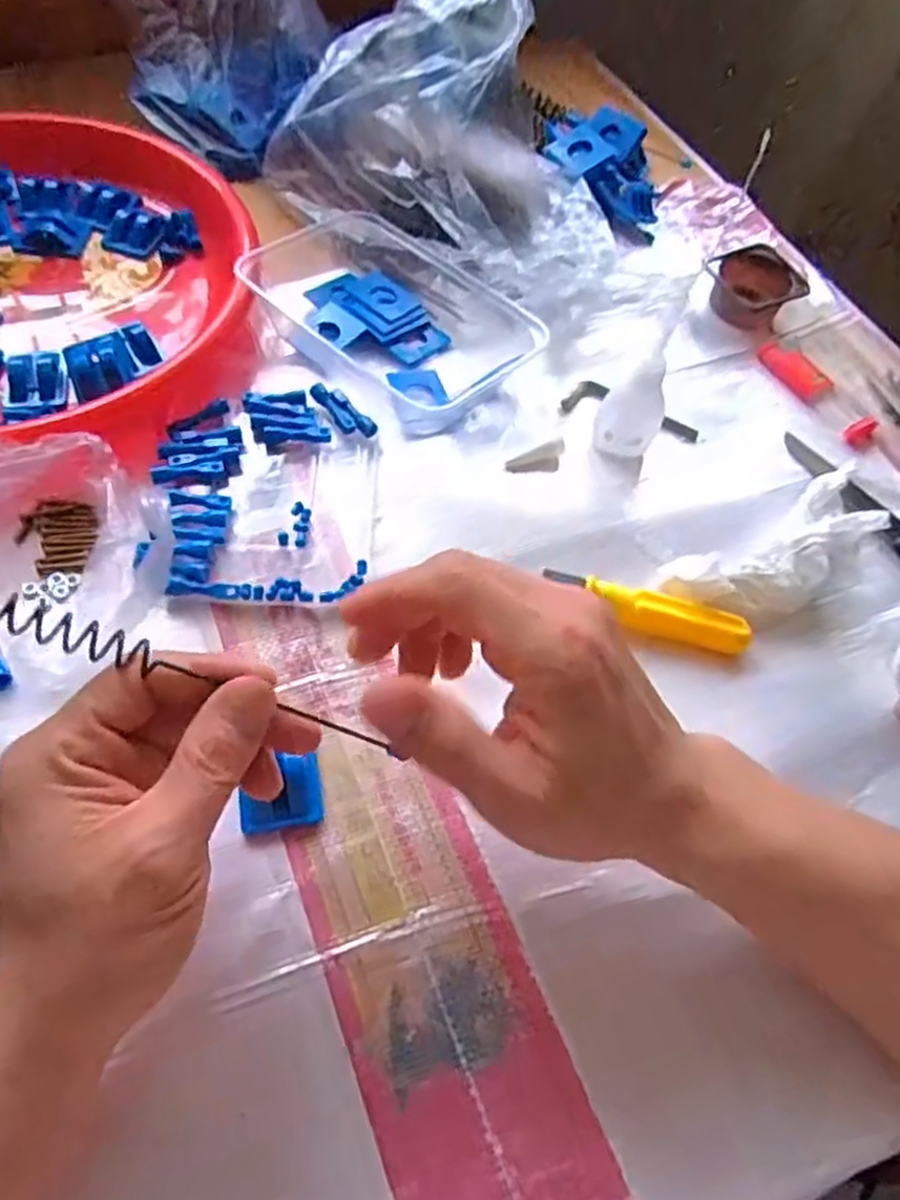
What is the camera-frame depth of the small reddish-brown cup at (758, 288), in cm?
49.3
